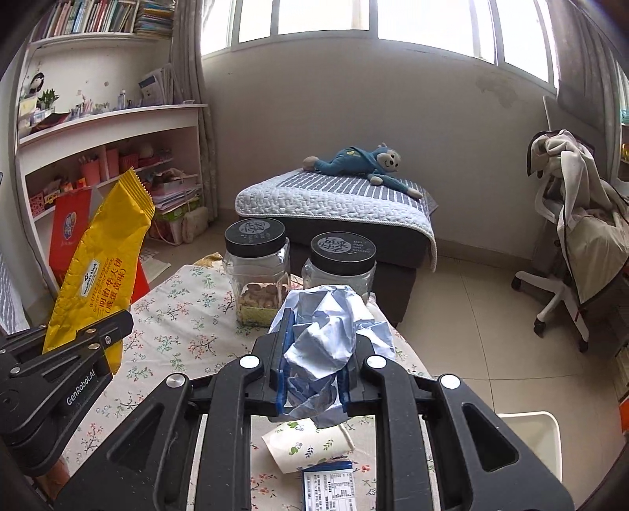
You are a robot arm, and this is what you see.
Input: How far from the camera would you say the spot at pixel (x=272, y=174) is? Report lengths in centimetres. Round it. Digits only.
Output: 123
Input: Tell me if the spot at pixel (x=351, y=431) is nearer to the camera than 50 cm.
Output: yes
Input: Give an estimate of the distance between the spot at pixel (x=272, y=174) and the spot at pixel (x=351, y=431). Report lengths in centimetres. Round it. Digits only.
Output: 122
